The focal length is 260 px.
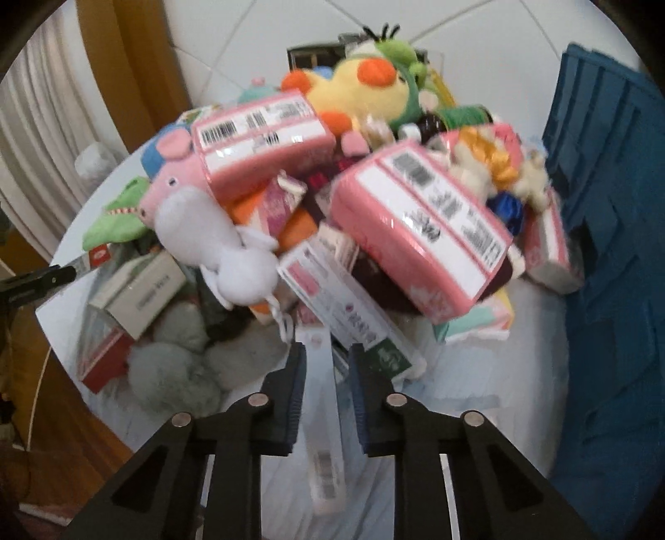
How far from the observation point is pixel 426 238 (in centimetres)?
14.0

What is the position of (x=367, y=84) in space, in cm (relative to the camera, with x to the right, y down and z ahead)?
(4.5, -22.5, 22.3)

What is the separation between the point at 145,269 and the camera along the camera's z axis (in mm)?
166

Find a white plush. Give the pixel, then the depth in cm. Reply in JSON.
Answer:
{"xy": [225, 245], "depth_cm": 19.0}

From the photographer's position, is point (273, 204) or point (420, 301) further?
point (273, 204)

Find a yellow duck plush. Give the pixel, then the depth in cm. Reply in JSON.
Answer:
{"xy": [362, 92], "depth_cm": 22.8}

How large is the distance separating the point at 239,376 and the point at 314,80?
1.092ft

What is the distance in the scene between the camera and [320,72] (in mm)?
285

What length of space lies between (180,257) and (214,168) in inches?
3.05

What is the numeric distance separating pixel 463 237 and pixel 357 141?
15.3 centimetres

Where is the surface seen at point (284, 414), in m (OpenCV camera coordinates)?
(-0.014, 0.043, 0.074)

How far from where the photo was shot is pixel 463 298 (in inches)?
5.28

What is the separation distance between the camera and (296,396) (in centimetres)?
8.8

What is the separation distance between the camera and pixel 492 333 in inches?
7.77

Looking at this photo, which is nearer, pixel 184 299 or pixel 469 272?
pixel 469 272

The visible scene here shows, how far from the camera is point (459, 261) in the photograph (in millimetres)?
139

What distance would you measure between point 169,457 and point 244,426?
0.026 m

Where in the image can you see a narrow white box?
[322,416]

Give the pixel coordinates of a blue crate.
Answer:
(611, 249)

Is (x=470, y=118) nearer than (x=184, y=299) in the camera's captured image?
No

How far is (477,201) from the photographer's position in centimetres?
16.1
